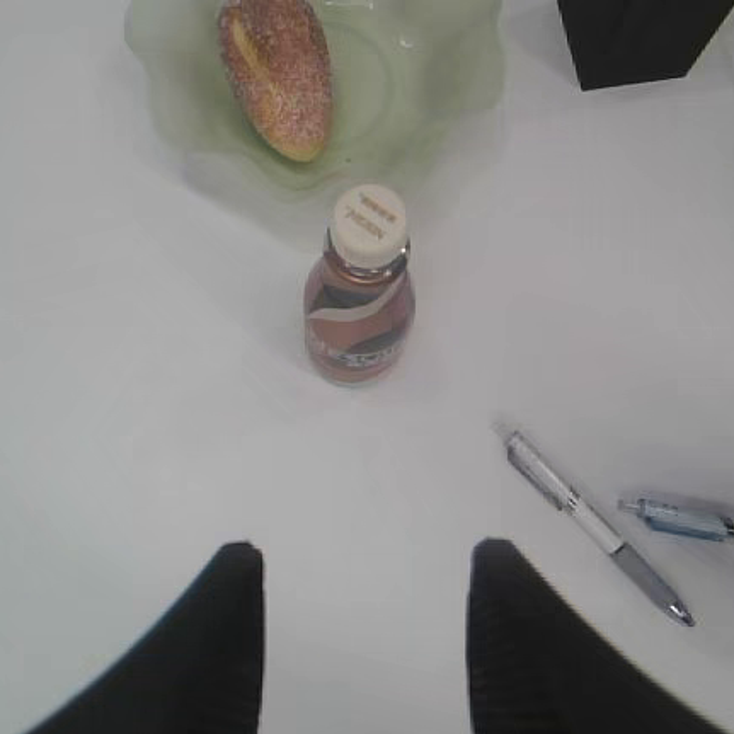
**Question:** Lateral shift needed to align the end effector with the grey pen at pixel x=523, y=455?
A. left: 9.2 cm
B. right: 9.2 cm
**Answer:** B. right: 9.2 cm

**Question:** How far is the grey pen at pixel x=523, y=455 from me, looking through this camera?
A. 47.3 cm
B. 31.2 cm
C. 20.6 cm
D. 13.6 cm
**Answer:** A. 47.3 cm

